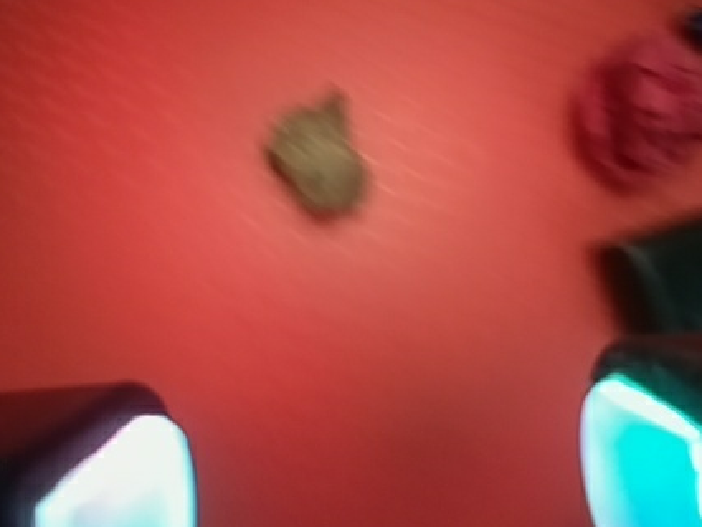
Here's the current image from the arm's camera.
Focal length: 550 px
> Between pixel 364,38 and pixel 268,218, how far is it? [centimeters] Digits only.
7.3
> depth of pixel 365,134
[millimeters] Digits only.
190
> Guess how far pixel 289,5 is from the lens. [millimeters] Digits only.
189
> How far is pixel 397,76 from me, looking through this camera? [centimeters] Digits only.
19.1
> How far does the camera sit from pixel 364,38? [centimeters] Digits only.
19.1
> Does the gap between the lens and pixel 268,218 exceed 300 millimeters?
No.
